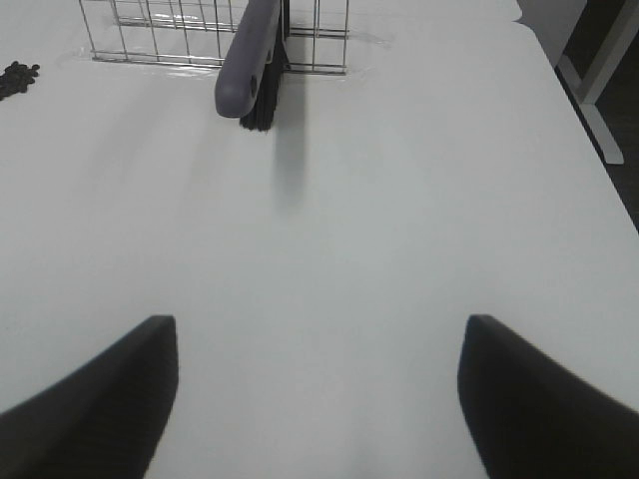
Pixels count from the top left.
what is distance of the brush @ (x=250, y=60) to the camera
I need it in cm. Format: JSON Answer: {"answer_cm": 37.9}
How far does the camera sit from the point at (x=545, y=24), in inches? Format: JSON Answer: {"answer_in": 46.5}
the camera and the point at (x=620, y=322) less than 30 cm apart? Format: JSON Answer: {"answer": false}
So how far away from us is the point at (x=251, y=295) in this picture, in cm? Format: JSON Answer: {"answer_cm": 39.5}
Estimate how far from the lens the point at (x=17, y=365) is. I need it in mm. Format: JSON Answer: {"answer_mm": 352}
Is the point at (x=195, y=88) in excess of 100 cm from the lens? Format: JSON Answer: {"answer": false}
